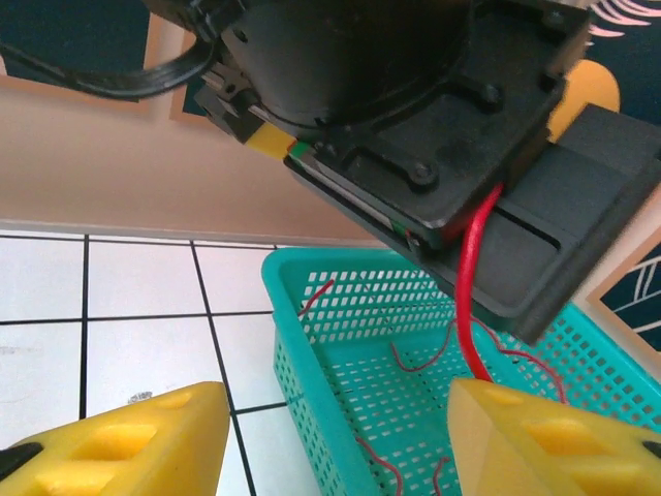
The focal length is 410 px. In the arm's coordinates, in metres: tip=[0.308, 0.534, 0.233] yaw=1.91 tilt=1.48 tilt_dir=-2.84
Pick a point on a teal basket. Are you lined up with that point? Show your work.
Teal basket: pixel (311, 259)
Where the gripper would land, going straight down: below the picture
Offset right in the picture ≈ 0.021 m
Offset up in the picture ≈ 0.212 m
Picture right, in the arm's axes = (cos(yaw), sin(yaw)) = (cos(1.91), sin(1.91)) = (-0.333, 0.943)
Picture up, in the arm's axes = (-sin(yaw), cos(yaw)) = (-0.943, -0.333)
Move = offset right · picture right + offset up · picture up = 0.021 · (-0.333, 0.943) + 0.212 · (-0.943, -0.333) = (-0.207, -0.051) m
Target = tip + move = (0.308, 0.534) + (-0.207, -0.051) = (0.101, 0.483) m
Length of the move = √((-0.207)² + (-0.051)²) = 0.213 m
Lined up (within 0.02 m)? 0.213 ≥ 0.02, so no
